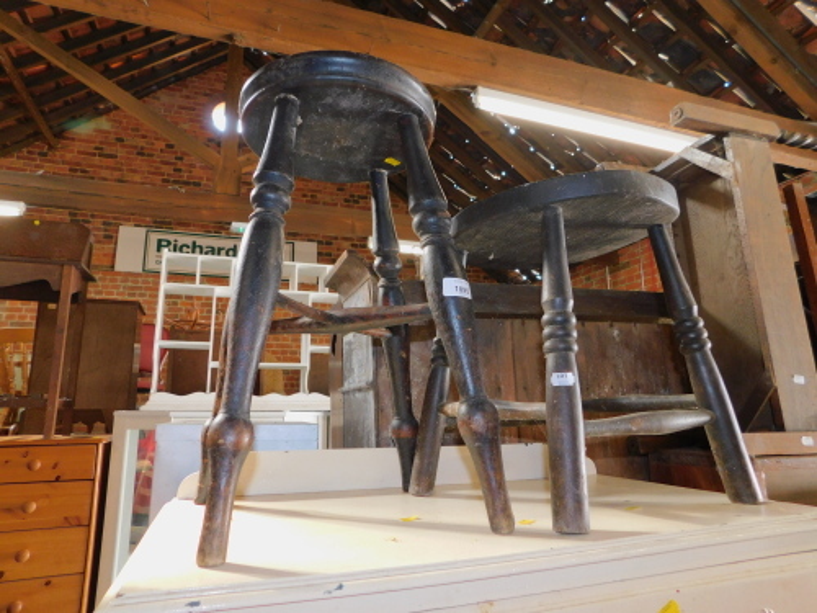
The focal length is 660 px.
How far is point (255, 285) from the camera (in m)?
0.78
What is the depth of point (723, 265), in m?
1.32
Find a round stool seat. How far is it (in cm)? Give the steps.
Position in the image: (582, 213)
Opposite edges: (455, 239), (677, 196)
Apparent size = √((677 − 455)² + (239 − 196)²) = 226 px
True size ≈ 31.2 cm
Depth = focal length × true size ÷ apparent size = 660 × 31.2 ÷ 226 = 91.1 cm
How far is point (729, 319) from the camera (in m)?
1.29
